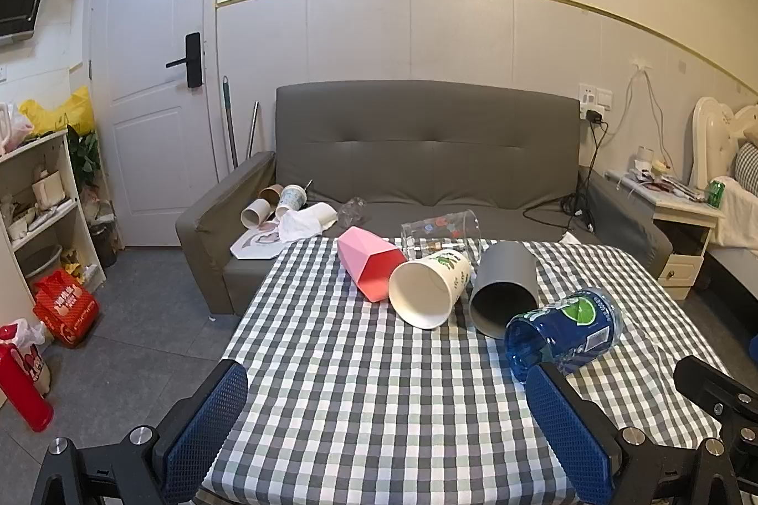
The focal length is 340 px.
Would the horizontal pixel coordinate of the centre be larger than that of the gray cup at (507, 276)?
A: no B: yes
A
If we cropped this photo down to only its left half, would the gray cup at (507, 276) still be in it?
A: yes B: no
B
